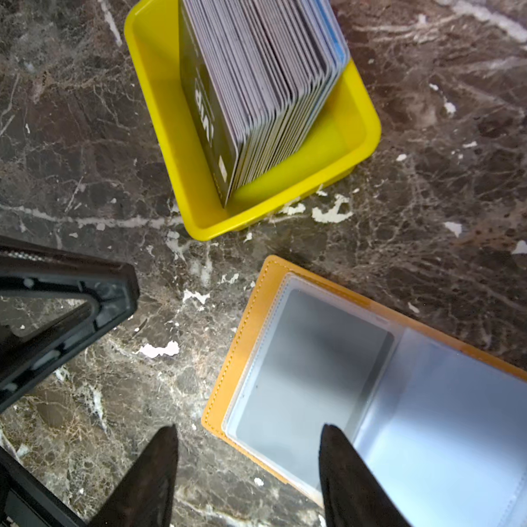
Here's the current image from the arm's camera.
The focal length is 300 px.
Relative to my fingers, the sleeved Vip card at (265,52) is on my right.
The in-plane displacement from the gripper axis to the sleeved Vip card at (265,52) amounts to 1.0 cm to the right and 11.0 cm up.
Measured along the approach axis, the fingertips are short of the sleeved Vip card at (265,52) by 9.2 cm.
